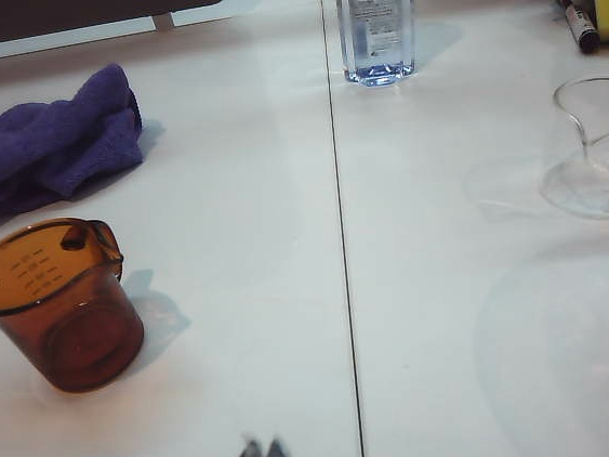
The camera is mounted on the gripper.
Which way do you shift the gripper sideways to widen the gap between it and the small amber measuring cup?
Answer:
right
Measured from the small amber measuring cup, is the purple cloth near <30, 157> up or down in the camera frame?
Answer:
up
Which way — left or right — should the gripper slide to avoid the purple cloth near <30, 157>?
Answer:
right
